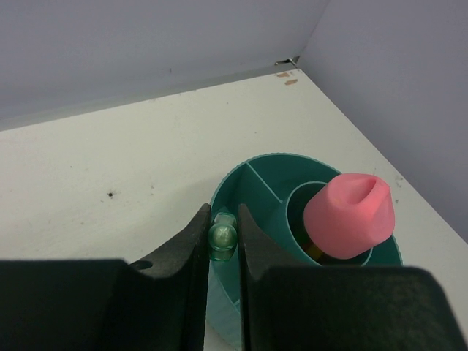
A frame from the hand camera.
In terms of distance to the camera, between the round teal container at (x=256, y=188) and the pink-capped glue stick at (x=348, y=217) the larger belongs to the round teal container.
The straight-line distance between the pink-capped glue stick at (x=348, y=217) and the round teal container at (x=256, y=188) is 8.3 centimetres.
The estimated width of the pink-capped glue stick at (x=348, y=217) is 4.7 centimetres.
